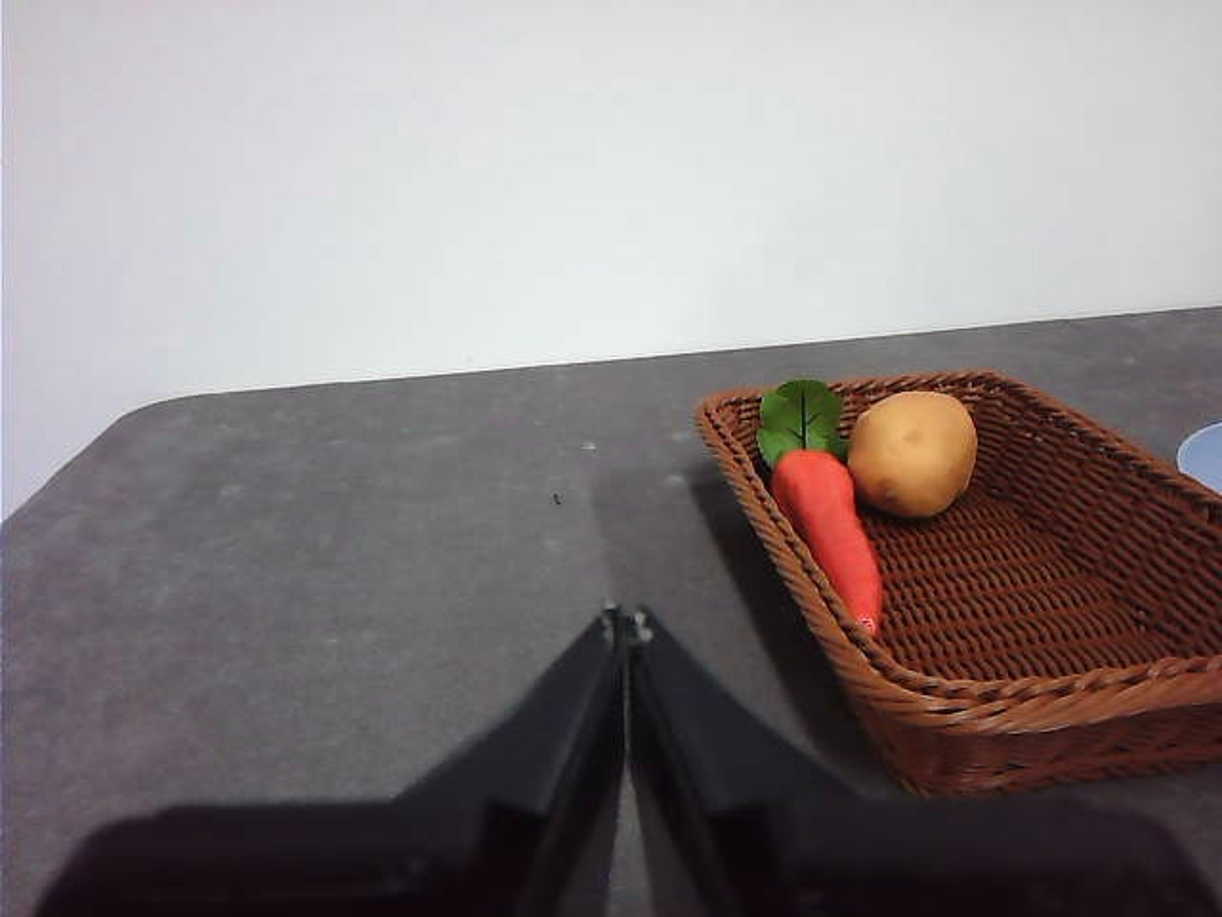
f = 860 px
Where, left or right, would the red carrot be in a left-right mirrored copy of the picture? left
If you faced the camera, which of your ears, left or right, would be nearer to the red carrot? left
